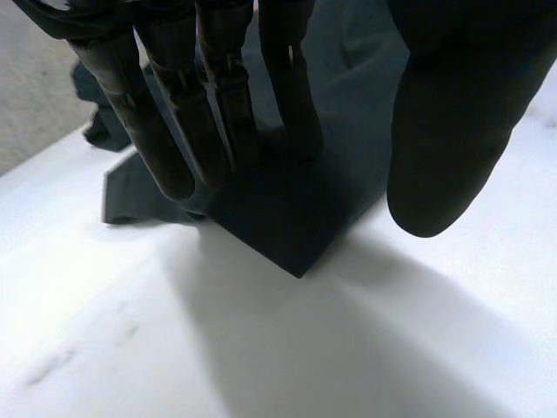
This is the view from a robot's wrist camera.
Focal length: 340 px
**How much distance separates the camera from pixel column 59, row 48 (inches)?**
23 in

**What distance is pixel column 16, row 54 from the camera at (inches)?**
22 in

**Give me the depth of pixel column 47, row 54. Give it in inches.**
23 in

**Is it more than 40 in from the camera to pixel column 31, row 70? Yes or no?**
No

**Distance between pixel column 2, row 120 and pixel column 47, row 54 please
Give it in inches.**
5 in

